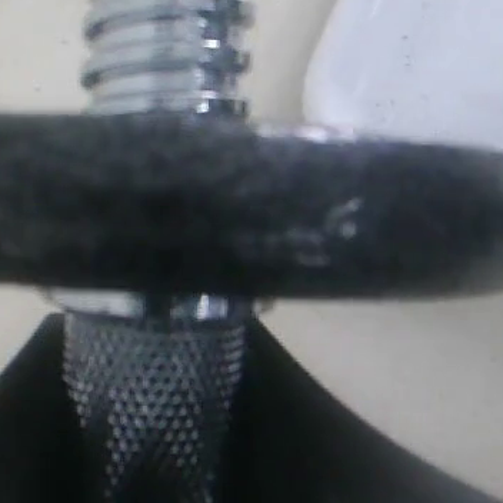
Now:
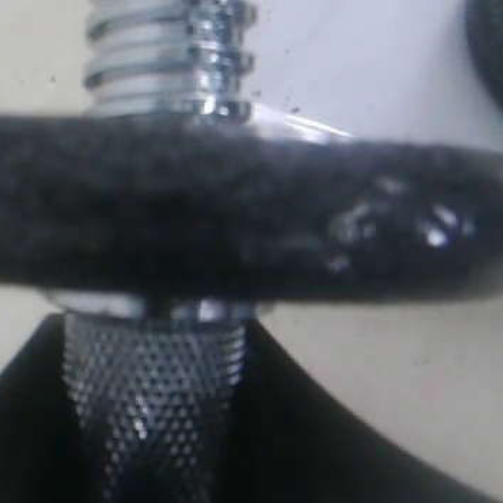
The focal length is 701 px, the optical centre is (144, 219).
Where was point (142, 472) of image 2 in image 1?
moved
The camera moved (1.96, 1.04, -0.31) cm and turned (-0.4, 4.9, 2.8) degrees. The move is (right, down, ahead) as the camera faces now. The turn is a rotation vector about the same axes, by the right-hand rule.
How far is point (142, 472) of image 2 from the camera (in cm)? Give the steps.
Match in image 1: it moved, so can't triangulate
Depth by eye ≈ 8.7 cm
